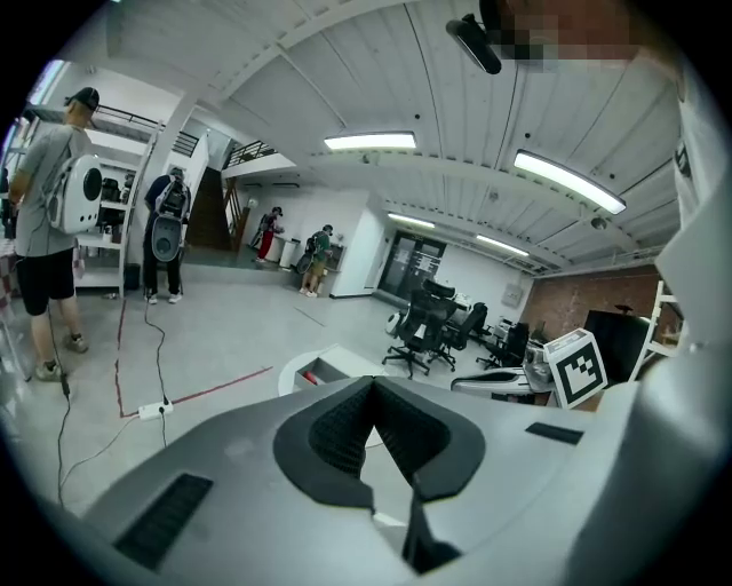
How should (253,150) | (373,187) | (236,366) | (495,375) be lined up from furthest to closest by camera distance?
(253,150) > (373,187) > (236,366) > (495,375)

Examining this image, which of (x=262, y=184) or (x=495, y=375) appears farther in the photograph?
(x=262, y=184)

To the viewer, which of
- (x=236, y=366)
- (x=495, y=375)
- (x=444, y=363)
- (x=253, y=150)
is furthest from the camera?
(x=253, y=150)

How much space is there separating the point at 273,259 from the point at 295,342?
3.27m

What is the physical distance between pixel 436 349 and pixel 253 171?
5.85 m

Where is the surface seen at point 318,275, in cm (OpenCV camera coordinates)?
(-104.9, -37.6, 351.3)

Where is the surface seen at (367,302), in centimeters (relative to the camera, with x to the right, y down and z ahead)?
(-3.0, 26.5, 477.9)

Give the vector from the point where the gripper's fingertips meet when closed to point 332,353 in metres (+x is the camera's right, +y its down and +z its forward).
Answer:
(-0.154, 0.186, 0.551)

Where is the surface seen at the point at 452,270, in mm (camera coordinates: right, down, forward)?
(2534, -686, 4921)

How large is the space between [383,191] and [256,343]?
3.77m

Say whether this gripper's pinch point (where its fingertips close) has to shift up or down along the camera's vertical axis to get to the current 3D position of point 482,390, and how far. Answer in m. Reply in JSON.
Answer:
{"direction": "down", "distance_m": 0.073}

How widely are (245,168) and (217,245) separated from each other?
7.800 ft

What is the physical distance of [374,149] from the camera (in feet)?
7.08

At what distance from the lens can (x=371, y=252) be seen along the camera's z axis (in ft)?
15.32

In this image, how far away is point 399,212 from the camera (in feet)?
13.22

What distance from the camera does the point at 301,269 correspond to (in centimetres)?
345.6

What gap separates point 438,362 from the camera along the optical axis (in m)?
2.48

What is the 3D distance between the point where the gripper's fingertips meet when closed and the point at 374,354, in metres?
2.22

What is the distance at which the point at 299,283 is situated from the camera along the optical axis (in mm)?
3956

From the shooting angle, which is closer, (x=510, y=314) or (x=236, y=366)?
(x=236, y=366)

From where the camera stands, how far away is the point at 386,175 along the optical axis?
9.276 feet

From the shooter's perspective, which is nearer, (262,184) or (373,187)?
(373,187)

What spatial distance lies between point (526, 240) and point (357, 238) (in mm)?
3902

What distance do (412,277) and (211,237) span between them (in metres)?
5.67

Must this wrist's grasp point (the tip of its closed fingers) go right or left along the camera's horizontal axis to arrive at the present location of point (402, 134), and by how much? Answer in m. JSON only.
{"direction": "right", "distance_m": 0.305}

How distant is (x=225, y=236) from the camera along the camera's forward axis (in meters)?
3.65

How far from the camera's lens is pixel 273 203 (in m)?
4.57
